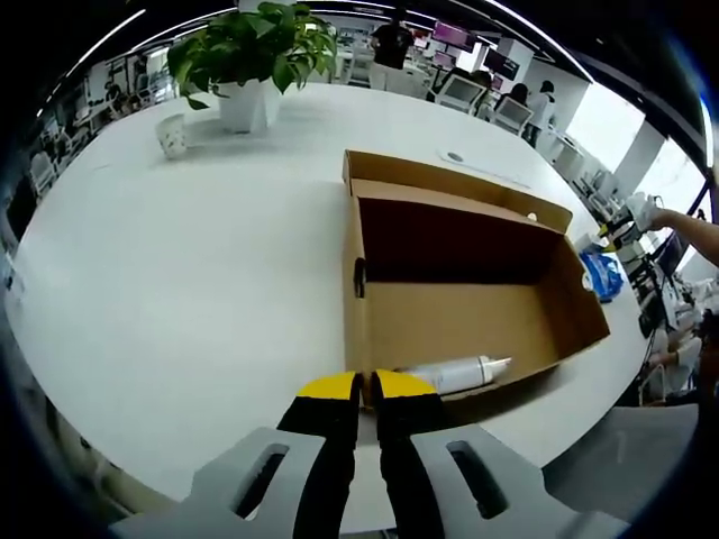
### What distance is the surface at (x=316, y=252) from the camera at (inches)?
around 10.2 inches

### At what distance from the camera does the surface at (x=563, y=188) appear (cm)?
around 64.3 centimetres

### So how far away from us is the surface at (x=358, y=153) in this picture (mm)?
around 298 millimetres

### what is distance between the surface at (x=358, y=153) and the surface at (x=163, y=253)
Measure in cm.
around 29.2 centimetres

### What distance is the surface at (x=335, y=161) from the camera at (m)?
around 0.375 metres

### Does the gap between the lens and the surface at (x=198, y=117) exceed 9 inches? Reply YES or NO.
YES

